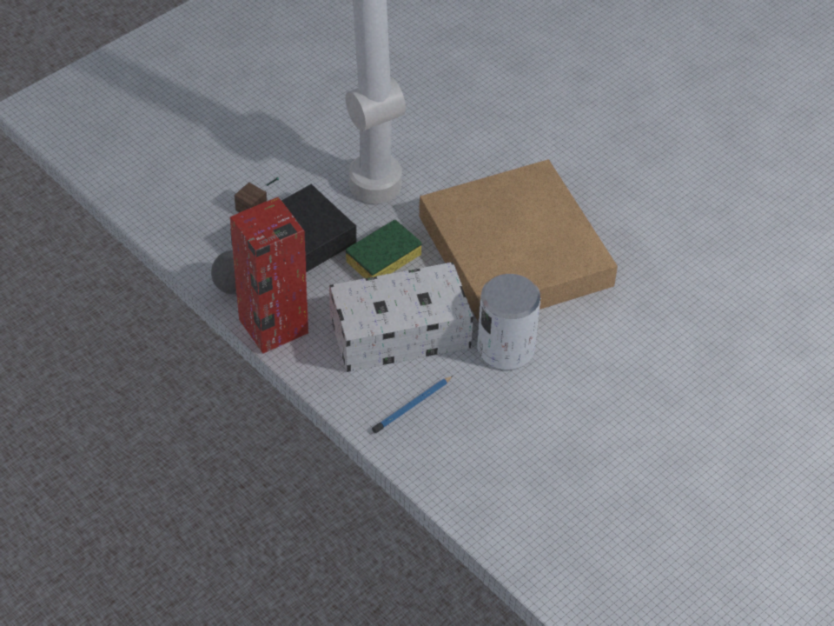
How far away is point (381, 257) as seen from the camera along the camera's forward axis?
7.642ft

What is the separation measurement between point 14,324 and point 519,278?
1.40 m

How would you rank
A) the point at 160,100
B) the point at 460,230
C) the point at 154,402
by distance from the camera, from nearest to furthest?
the point at 460,230, the point at 160,100, the point at 154,402

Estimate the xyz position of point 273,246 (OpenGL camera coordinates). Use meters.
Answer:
(-0.173, 0.080, -2.114)

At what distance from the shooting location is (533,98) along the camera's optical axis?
2570 millimetres

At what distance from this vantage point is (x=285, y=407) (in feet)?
10.43

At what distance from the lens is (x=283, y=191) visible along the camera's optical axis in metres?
2.44

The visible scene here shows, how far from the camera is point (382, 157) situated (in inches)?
93.66

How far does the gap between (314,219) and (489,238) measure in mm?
237

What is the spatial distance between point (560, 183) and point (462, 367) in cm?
32.3

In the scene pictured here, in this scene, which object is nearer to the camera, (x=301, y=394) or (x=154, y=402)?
(x=301, y=394)

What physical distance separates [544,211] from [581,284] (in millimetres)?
125

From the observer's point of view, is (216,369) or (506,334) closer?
(506,334)

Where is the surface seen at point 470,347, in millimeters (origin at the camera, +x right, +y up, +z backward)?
(69, -44, -2265)

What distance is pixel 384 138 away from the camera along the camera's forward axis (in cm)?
235.3

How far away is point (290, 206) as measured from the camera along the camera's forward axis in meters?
2.37

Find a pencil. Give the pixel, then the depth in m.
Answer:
[410,405], 2.195 m

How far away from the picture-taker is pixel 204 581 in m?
2.94
